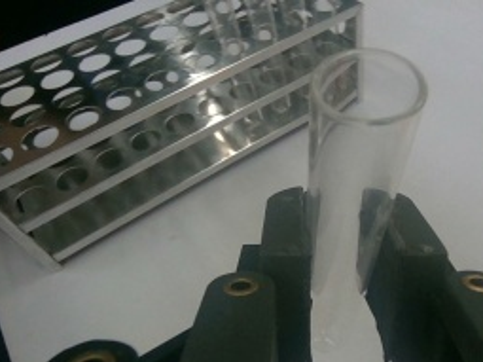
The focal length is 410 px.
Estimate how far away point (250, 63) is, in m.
0.236
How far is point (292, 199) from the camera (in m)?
0.100
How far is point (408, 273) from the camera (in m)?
0.078
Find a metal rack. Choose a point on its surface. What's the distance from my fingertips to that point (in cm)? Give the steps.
Where the fingertips would meet: at (338, 258), depth ≈ 11.2 cm
Metal rack: at (89, 131), depth ≈ 20.7 cm
Forward = object depth - fingertip depth = 20.7 - 11.2 = 9.5 cm
Right of the fingertips ≈ -11.8 cm
Down from the fingertips ≈ -5.7 cm
Total distance = sqrt(forward^2 + right^2 + down^2) = sqrt(9.5^2 + (-11.8)^2 + (-5.7)^2) = 16.2 cm
